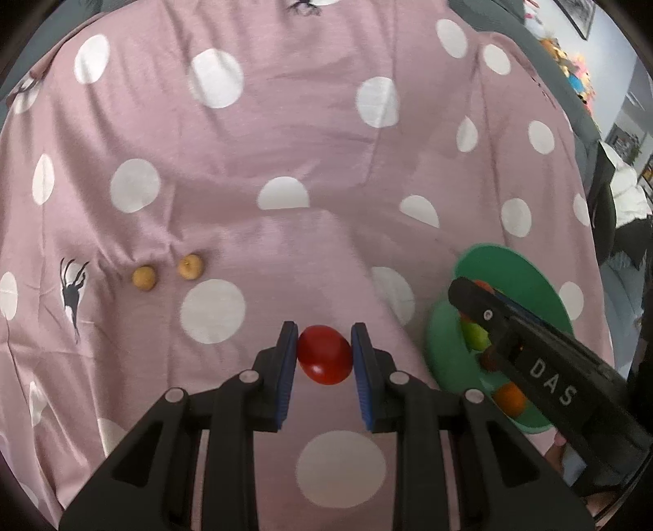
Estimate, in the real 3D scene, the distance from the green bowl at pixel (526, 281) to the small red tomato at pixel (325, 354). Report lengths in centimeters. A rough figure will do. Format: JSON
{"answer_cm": 29}
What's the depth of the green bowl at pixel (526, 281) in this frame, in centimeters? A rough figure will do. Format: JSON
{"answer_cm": 24}
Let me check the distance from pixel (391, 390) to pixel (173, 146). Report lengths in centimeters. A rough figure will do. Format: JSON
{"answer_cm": 32}
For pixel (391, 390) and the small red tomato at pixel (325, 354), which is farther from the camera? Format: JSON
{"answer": "small red tomato at pixel (325, 354)"}
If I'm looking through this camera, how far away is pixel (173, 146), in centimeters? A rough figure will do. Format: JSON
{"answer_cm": 23}
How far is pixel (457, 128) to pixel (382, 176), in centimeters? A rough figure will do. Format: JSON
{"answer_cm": 17}
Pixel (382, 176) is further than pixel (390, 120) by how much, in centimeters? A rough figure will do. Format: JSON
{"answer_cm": 6}
